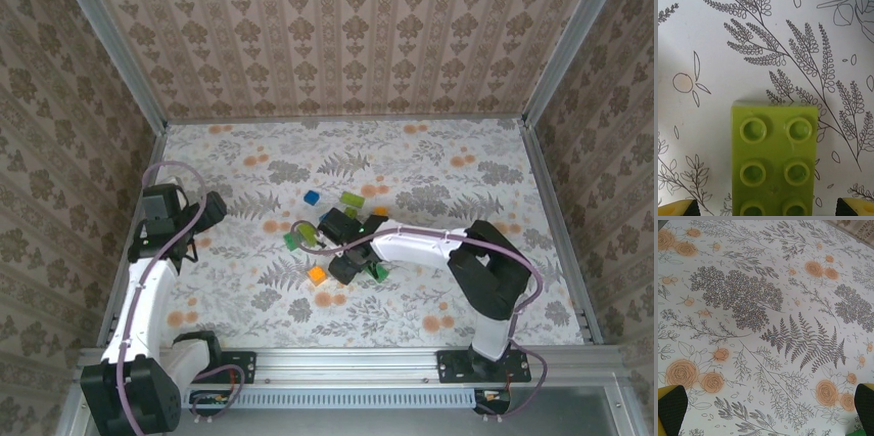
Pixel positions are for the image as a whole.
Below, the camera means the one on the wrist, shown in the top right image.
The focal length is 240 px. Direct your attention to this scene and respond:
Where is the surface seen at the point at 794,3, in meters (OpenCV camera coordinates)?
(0.012, -0.043, 0.100)

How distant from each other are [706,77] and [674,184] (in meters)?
0.05

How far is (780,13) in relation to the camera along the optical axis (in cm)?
10.0

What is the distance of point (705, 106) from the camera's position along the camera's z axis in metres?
0.10

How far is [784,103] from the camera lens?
0.346 feet

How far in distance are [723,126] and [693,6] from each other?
0.165 feet

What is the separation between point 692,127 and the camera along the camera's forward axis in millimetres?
104

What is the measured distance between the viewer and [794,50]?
103 millimetres

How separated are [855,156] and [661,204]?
0.09 meters

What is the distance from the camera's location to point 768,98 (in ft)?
0.34

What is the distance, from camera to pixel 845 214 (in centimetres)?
8.3

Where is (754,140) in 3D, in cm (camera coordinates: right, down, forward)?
(-0.4, 1.1, 8.4)

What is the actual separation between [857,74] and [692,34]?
0.07m

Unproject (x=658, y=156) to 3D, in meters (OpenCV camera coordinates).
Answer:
(-0.047, 0.021, 0.104)

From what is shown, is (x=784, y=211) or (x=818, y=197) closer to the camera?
(x=784, y=211)

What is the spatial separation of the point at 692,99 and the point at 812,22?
0.198ft

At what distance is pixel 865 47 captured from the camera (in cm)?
10.5

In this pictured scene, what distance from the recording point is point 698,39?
0.10 m

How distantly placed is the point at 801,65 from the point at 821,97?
17 mm

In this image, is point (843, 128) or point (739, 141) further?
point (843, 128)

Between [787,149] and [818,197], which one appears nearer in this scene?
[787,149]
